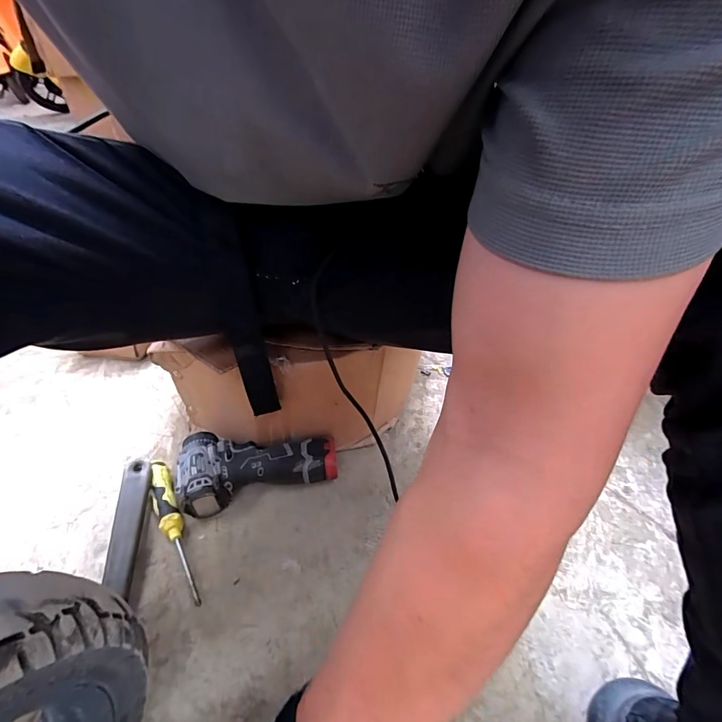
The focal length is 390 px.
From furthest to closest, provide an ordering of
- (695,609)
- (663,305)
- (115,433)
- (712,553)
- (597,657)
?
(115,433)
(597,657)
(695,609)
(712,553)
(663,305)

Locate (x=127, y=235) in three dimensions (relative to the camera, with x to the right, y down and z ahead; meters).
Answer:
(-0.175, -0.094, 0.294)

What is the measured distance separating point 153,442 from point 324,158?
1.744ft

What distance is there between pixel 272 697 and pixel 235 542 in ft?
0.519

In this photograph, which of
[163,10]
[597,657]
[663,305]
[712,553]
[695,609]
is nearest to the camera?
[663,305]

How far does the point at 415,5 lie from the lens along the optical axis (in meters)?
0.121

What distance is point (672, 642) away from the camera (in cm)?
38.6

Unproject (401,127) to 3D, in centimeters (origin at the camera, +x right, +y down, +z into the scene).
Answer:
(1.7, -9.5, 16.0)

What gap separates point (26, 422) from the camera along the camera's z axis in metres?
0.619

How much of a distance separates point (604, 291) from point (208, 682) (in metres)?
0.464

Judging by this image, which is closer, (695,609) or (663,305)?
(663,305)

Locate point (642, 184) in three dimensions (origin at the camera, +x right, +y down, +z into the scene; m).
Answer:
(0.081, -0.051, 0.113)

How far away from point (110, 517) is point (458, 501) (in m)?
0.508

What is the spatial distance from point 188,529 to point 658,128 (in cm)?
54.4

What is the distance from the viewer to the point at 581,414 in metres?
0.136

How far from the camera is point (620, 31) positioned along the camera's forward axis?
0.106 meters

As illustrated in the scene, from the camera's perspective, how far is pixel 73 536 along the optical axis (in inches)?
18.97

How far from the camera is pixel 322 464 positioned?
495 millimetres

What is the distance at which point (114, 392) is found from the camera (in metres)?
0.674

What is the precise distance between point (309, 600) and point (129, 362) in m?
0.544

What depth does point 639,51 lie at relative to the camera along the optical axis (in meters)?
0.105

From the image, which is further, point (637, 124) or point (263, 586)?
point (263, 586)
